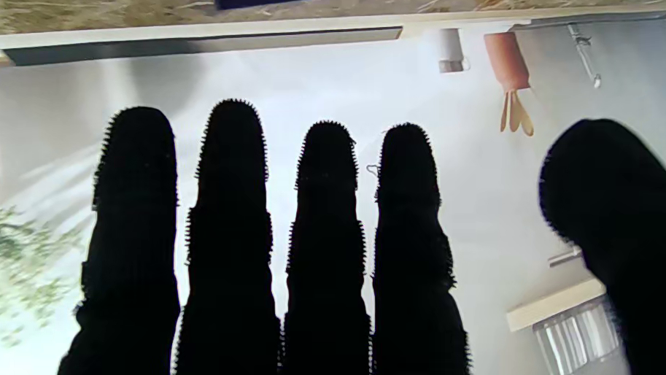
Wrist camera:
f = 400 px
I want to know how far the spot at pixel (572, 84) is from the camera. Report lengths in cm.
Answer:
70.1 cm.
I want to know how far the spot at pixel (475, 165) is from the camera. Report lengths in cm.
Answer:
61.2 cm.
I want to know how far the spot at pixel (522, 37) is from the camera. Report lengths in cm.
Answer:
68.1 cm.
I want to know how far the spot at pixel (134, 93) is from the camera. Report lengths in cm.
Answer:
44.4 cm.
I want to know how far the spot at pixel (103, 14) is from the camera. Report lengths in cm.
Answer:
34.6 cm.
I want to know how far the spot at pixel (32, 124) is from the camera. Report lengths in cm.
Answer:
40.2 cm.
